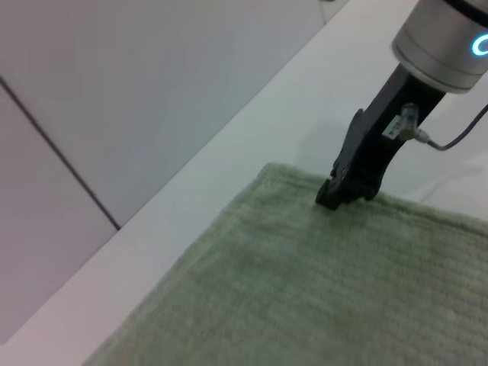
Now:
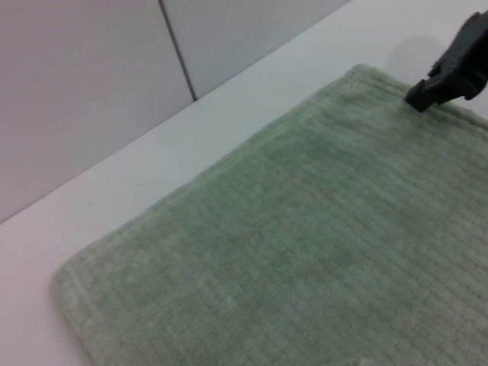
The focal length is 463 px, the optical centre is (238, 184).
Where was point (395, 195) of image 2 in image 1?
[326, 300]
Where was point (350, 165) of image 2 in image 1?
[277, 274]
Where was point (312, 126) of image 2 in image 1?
[234, 237]
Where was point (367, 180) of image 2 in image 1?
[296, 288]
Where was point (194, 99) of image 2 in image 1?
[117, 228]
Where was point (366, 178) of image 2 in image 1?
[295, 286]
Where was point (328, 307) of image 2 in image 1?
out of view
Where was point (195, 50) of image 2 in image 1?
[103, 186]
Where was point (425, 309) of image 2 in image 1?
out of view
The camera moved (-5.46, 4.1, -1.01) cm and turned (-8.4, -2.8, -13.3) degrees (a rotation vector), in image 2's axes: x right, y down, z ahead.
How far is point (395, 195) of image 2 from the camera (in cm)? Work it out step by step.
In image 1: (326, 300)
Lens distortion: small
Corrected for the turn = (326, 300) rotated by (8.4, 2.8, 13.3) degrees = (326, 250)
Parallax in x = 326 − 395 = -69 px
Pixels from centre = 326 − 238 = 88 px
Depth = (focal length × move right − pixels from centre × move ahead) / parallax = (463 × (-5.46) − 88 × (-1.01)) / (-69) = (-2527.98 − (-88.88)) / (-69) = -2439.1 / (-69) = 35.3 cm
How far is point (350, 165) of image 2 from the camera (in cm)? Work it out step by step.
In image 1: (277, 274)
Lens distortion: small
Corrected for the turn = (277, 274) rotated by (8.4, 2.8, 13.3) degrees = (285, 215)
Parallax in x = 285 − 350 = -65 px
Pixels from centre = 285 − 238 = 47 px
Depth = (focal length × move right − pixels from centre × move ahead) / parallax = (463 × (-5.46) − 47 × (-1.01)) / (-65) = (-2527.98 − (-47.47)) / (-65) = -2480.51 / (-65) = 38.2 cm
